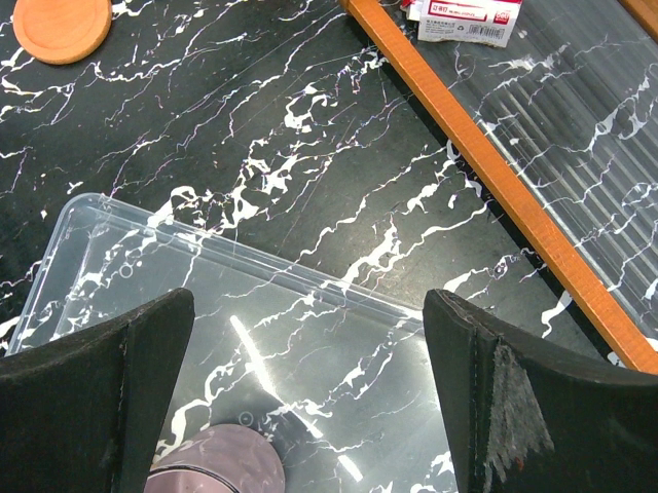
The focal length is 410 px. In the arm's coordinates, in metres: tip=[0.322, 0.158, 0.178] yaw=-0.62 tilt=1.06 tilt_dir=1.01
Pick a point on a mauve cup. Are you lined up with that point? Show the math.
Mauve cup: pixel (227, 459)
Spot straight below the gripper: (336, 309)
Offset right in the picture ≈ -0.061 m
Offset up in the picture ≈ -0.089 m
Picture right, in the arm's axes = (cos(yaw), sin(yaw)) = (cos(-0.62), sin(-0.62)) = (0.814, -0.581)
Picture up, in the arm's axes = (-sin(yaw), cos(yaw)) = (0.581, 0.814)
Move = offset right × picture right + offset up × picture up = -0.061 × (0.814, -0.581) + (-0.089) × (0.581, 0.814) = (-0.101, -0.037) m
Goal = tip + move = (0.322, 0.158) + (-0.101, -0.037) = (0.221, 0.121) m
Length of the move = √((-0.101)² + (-0.037)²) = 0.108 m
Lined up (within 0.02 m)? 0.108 ≥ 0.02, so no
